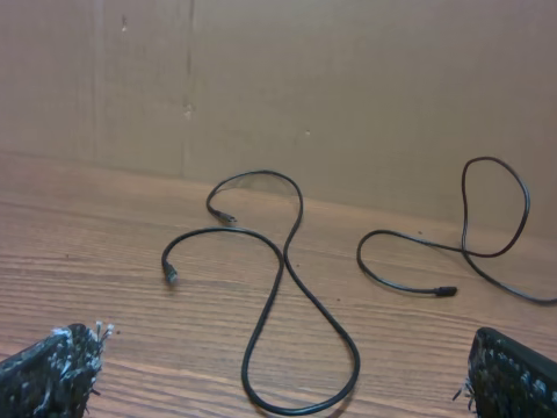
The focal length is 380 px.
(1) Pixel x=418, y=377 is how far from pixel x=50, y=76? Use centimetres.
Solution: About 64.9 centimetres apart.
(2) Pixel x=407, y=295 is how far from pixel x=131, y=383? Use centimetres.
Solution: About 30.0 centimetres apart.
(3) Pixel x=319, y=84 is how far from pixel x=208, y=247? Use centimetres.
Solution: About 29.4 centimetres apart.
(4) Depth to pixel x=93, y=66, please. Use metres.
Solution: Close to 0.578 metres.
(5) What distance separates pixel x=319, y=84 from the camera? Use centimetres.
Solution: Pixel x=319, y=84 sits about 56.2 centimetres away.
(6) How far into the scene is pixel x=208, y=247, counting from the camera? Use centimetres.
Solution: Its depth is about 46.2 centimetres.
